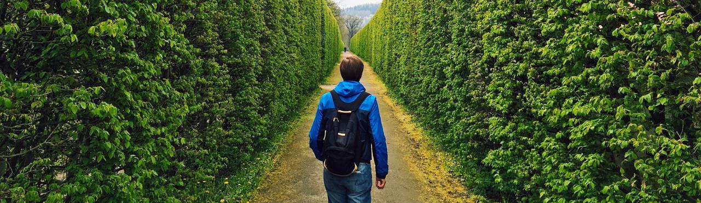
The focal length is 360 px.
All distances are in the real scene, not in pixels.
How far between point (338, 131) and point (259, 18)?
15.1 feet

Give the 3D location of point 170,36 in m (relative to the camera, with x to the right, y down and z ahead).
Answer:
(-1.68, -0.60, 3.31)

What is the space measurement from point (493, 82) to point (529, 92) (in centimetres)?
77

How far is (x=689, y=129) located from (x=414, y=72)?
751 centimetres

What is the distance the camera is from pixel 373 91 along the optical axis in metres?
17.5

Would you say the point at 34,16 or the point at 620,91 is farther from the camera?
the point at 620,91

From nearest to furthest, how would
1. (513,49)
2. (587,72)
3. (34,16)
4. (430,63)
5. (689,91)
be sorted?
(34,16), (689,91), (587,72), (513,49), (430,63)

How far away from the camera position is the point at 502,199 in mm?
5004

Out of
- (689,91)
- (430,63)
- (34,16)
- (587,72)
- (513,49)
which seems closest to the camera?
(34,16)

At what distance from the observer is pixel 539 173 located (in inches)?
157

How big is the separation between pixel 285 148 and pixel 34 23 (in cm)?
604

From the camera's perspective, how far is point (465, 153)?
5863mm

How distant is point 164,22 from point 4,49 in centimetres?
113

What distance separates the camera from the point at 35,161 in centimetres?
221

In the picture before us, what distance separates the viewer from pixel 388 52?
53.4ft

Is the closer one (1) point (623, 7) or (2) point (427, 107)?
(1) point (623, 7)

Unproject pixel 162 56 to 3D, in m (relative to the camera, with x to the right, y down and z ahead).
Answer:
(-1.68, -0.40, 3.17)

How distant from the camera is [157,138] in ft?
11.1

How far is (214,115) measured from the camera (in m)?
4.93

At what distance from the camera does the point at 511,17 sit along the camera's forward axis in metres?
4.56

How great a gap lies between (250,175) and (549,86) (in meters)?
4.57

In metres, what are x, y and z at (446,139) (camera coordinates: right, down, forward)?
(1.83, 0.73, 6.82)

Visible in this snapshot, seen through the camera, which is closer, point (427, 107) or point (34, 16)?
point (34, 16)
